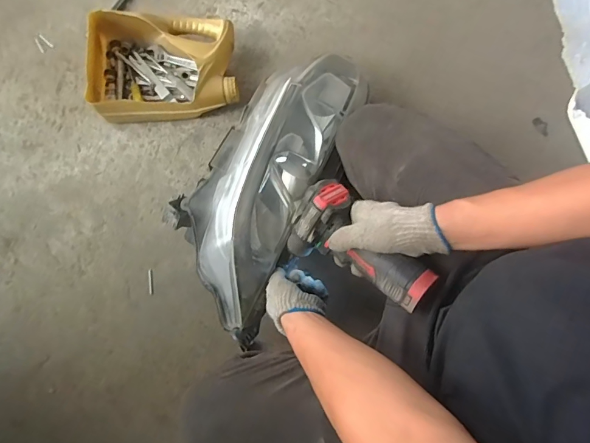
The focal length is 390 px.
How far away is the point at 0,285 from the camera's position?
0.745 meters

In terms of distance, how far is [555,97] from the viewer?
851mm

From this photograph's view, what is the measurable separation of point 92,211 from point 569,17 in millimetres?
1154

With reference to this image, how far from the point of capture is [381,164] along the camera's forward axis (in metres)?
0.557

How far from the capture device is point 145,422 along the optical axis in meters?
0.701

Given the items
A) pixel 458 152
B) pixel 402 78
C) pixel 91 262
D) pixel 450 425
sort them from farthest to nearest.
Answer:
pixel 402 78
pixel 91 262
pixel 458 152
pixel 450 425

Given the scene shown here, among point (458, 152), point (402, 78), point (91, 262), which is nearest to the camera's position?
point (458, 152)

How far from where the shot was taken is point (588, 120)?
0.827 metres

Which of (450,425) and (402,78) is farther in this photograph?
(402,78)

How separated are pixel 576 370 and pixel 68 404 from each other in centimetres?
77.5

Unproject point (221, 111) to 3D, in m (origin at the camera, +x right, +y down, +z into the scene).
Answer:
(-0.159, -0.236, 0.833)

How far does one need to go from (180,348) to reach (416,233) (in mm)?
514

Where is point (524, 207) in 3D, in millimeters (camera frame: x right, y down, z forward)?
(235, -15, 399)

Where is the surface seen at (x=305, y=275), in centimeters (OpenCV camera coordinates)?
(1.6, 8.3, 59.4)

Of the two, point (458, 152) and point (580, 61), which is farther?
point (580, 61)

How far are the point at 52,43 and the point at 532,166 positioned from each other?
108.2 centimetres

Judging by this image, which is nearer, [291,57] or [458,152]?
[458,152]

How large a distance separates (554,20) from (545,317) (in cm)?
89.7

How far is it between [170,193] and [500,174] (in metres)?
0.596

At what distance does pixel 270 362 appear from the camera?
478 mm

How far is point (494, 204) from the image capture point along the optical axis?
0.412m

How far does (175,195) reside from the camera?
788 mm

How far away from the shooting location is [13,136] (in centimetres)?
81.8
